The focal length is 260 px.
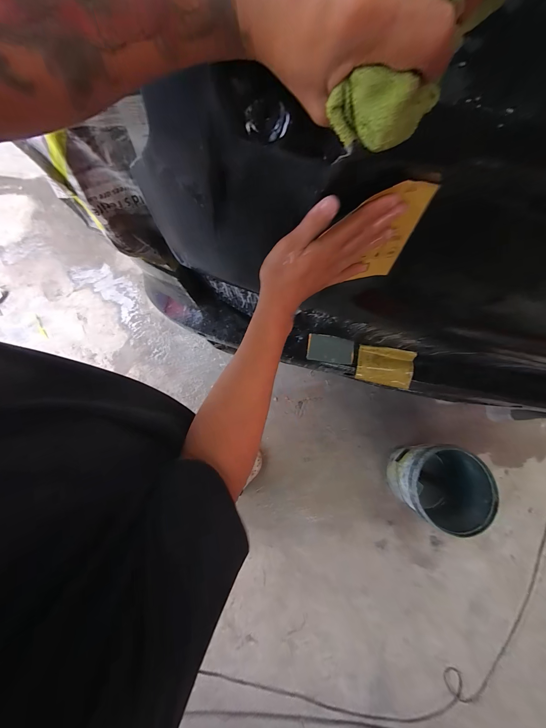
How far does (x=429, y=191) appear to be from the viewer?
264mm

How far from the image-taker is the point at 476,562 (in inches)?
42.83

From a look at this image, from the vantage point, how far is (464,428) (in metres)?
1.19

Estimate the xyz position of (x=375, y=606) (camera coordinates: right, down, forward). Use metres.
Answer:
(0.428, 1.008, 1.072)

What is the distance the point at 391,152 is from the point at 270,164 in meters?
0.10

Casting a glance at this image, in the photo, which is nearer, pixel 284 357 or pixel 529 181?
pixel 529 181

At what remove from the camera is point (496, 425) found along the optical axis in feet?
4.59

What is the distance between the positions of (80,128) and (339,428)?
50.09 inches

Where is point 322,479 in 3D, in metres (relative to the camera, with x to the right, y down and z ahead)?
(0.237, 0.553, 1.236)

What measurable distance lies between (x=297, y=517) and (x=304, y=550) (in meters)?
0.14

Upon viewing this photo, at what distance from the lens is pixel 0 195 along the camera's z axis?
4.881ft

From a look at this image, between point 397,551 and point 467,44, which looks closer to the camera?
point 467,44

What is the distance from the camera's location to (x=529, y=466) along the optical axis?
1230 millimetres

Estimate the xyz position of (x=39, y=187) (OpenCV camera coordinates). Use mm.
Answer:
(-1346, -1017, 1487)

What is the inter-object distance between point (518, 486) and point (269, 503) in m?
1.19

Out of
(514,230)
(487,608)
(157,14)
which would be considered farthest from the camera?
(487,608)

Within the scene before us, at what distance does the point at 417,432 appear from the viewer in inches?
48.71

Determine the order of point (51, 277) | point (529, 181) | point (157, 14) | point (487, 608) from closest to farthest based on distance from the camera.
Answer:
point (157, 14) → point (529, 181) → point (487, 608) → point (51, 277)

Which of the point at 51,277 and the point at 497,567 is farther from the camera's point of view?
the point at 51,277

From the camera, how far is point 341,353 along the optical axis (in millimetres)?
663

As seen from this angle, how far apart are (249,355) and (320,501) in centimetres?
114.2

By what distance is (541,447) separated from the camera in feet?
4.15

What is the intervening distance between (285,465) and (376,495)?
43.8 centimetres
